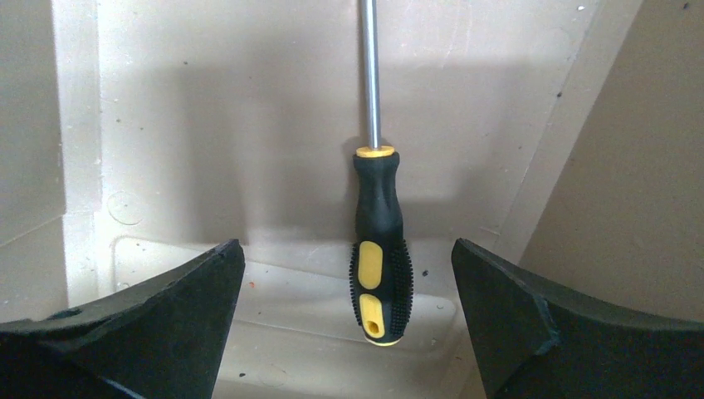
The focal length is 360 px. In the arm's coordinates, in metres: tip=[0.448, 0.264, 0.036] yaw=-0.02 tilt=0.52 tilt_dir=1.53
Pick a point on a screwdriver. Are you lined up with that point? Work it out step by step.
Screwdriver: pixel (379, 265)
Going straight down, the gripper lands at: (349, 245)
Offset right in the image ≈ 0.012 m
Offset up in the image ≈ -0.003 m
Image right, in the arm's axes = (cos(yaw), sin(yaw)) = (cos(-0.02), sin(-0.02)) = (1.000, -0.020)
Image up, in the arm's axes = (-sin(yaw), cos(yaw)) = (0.020, 1.000)
Move = offset right × image right + offset up × image up = 0.012 × (1.000, -0.020) + (-0.003) × (0.020, 1.000) = (0.012, -0.003) m
Target = tip + move = (0.448, 0.264) + (0.012, -0.003) = (0.460, 0.261) m
Distance to move = √(0.012² + (-0.003)²) = 0.012 m
Lined up (within 0.02 m)? 0.012 < 0.02, so yes
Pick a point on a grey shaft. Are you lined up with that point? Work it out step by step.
Grey shaft: pixel (365, 36)
Going straight down, the gripper lands at: (349, 245)
Offset right in the image ≈ 0.006 m
Offset up in the image ≈ 0.079 m
Image right, in the arm's axes = (cos(yaw), sin(yaw)) = (cos(-0.02), sin(-0.02)) = (1.000, -0.020)
Image up, in the arm's axes = (-sin(yaw), cos(yaw)) = (0.020, 1.000)
Move = offset right × image right + offset up × image up = 0.006 × (1.000, -0.020) + 0.079 × (0.020, 1.000) = (0.008, 0.079) m
Target = tip + move = (0.448, 0.264) + (0.008, 0.079) = (0.456, 0.343) m
Distance to move = √(0.008² + 0.079²) = 0.079 m
Lined up (within 0.02 m)? 0.079 ≥ 0.02, so no
